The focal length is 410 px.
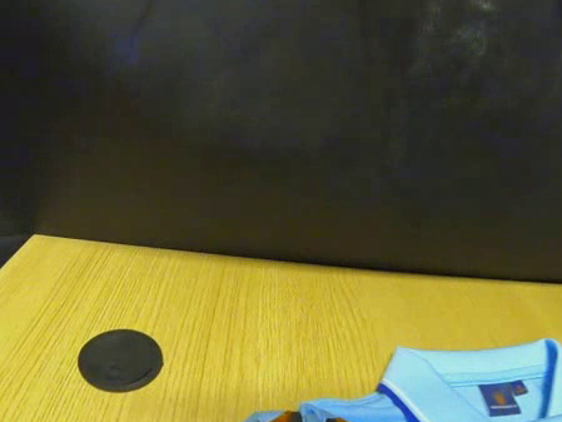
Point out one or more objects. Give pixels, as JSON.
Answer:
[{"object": "black round cap", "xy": [120, 360]}]

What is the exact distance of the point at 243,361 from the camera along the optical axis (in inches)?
7.78

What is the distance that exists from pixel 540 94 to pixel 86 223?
0.348m

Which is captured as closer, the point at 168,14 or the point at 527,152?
the point at 168,14

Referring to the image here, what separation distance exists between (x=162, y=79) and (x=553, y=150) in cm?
28.5

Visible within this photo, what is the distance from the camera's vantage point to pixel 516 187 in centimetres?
26.8

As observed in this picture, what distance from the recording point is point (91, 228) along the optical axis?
10.91 inches

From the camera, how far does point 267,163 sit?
0.260 m

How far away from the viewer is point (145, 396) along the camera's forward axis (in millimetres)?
168

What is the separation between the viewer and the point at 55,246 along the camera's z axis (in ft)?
0.898

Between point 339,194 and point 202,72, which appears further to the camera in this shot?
point 339,194

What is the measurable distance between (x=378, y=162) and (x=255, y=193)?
8.5 centimetres

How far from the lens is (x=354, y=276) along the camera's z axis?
0.933 ft

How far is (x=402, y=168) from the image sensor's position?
0.263 m

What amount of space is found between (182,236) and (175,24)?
0.537 feet

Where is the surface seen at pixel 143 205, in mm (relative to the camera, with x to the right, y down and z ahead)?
(-97, -6, 269)

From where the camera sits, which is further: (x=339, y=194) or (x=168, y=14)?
(x=339, y=194)

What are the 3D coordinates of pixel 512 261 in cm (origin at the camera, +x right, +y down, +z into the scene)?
(19.6, 4.4, 29.7)
